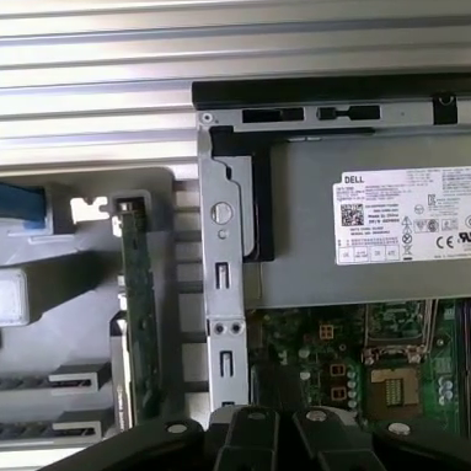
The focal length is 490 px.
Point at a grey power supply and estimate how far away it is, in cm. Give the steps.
Pixel: (401, 219)
Opposite edges: (383, 137), (391, 301)
Apparent size = sqrt((391 - 383)**2 + (301 - 137)**2) = 164 px
Actual size ~ 7.6 cm
Depth = focal length * actual size / apparent size = 490 * 7.6 / 164 = 22.7 cm
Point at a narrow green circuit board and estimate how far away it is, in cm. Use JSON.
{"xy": [139, 300], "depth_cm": 32.1}
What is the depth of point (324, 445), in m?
0.098
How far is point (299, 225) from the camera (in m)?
0.224
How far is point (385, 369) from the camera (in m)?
0.366
